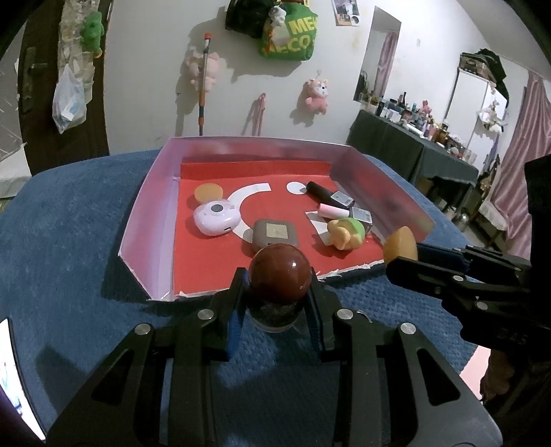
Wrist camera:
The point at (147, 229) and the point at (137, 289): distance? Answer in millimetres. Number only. 58
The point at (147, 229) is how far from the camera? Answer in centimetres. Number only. 17.0
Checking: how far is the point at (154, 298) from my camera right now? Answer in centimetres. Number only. 14.8
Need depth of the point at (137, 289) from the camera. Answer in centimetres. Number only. 16.0
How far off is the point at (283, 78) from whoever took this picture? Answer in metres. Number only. 1.142
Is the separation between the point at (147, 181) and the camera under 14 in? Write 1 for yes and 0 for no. 1
